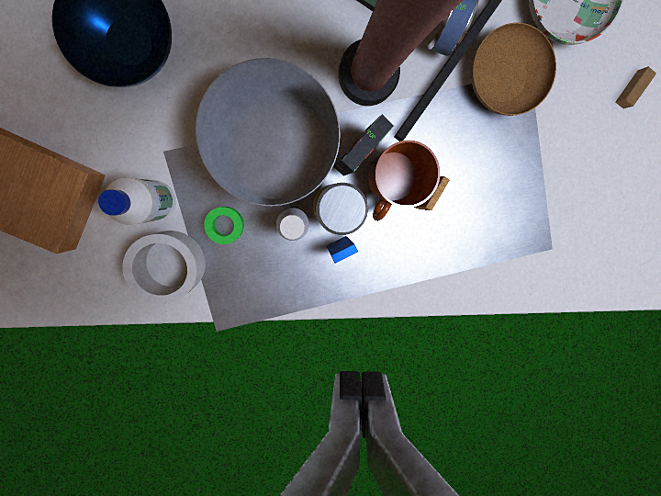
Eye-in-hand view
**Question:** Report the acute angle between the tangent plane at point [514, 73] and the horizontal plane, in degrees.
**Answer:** 0

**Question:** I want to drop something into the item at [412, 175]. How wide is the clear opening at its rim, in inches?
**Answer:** 3.3

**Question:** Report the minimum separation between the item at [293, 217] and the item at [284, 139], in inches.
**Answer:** 0.3

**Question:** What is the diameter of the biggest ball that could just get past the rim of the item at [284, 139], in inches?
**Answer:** 6.7

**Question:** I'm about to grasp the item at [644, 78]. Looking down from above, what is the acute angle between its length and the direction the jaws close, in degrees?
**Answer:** 57

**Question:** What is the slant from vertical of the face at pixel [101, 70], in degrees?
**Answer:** 48

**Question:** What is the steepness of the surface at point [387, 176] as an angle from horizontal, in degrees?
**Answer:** 0

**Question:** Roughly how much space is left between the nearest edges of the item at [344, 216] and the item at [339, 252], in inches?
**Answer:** 0.7

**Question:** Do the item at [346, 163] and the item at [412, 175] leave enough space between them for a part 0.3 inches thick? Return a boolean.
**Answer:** True

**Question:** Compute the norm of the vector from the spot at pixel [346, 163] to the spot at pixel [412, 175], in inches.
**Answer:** 6.3

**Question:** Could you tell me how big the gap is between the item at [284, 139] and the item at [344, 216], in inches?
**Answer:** 0.3

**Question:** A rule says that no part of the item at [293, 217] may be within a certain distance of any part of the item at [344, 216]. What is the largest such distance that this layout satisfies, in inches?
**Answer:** 0.5

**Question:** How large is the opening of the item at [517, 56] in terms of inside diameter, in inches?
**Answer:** 4.9

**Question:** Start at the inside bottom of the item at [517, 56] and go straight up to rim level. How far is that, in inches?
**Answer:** 1.2

